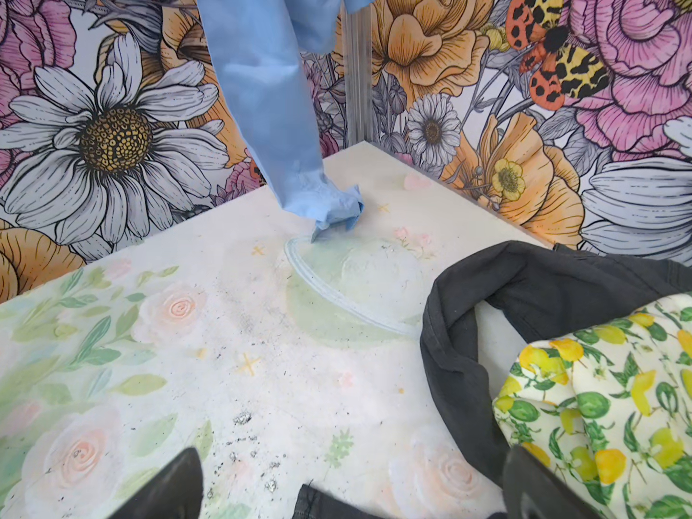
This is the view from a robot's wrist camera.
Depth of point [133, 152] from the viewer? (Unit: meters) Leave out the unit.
0.523
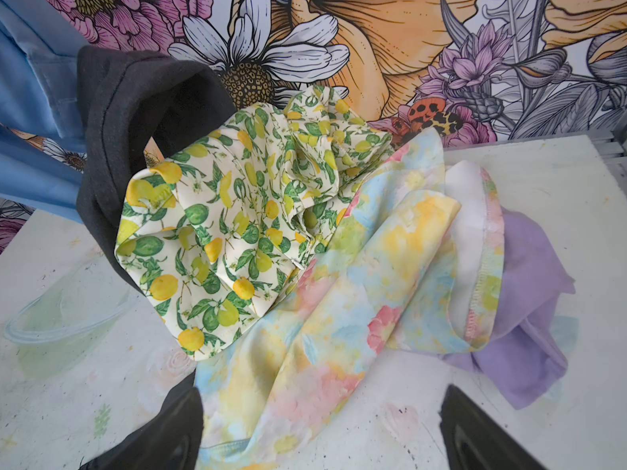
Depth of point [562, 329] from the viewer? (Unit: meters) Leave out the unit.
0.262
